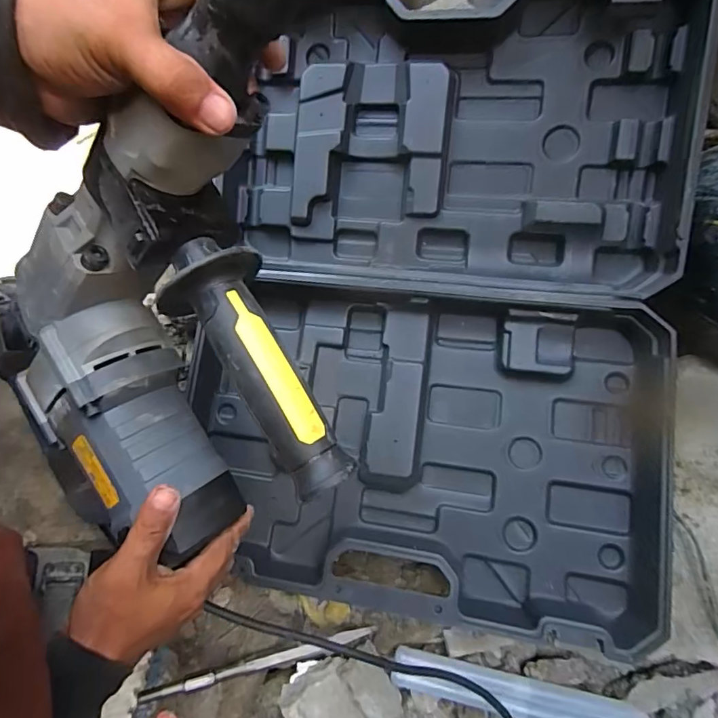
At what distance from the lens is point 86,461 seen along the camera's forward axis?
347 mm

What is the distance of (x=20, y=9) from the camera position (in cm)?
19.5

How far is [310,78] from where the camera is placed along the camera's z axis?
58.1 cm

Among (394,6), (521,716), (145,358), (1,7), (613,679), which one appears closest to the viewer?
(1,7)

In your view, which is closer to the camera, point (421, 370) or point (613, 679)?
point (421, 370)

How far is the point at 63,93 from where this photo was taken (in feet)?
0.736

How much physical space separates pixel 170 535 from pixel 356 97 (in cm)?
53.8

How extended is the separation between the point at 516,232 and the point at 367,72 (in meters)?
0.273

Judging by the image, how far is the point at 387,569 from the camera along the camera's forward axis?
0.629m

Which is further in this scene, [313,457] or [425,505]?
[425,505]

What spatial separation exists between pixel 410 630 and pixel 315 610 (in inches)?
4.95

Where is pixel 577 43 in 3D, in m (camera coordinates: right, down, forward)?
(0.252, -0.366, 0.554)

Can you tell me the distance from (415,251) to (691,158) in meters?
0.309

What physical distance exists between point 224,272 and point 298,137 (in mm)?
405

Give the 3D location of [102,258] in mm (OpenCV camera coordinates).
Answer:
(-161, -63, 294)

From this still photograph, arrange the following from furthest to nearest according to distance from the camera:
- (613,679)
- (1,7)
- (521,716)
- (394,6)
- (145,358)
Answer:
(613,679)
(521,716)
(394,6)
(145,358)
(1,7)

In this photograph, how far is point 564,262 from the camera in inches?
22.55

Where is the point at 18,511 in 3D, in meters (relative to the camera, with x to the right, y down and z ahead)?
(-0.357, 0.159, 0.495)

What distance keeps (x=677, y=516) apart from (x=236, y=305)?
1.923ft

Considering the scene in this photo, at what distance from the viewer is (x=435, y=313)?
59.6 cm

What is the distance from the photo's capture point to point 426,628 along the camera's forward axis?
0.616 metres

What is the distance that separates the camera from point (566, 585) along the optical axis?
1.783 ft

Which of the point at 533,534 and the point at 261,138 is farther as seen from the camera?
the point at 261,138
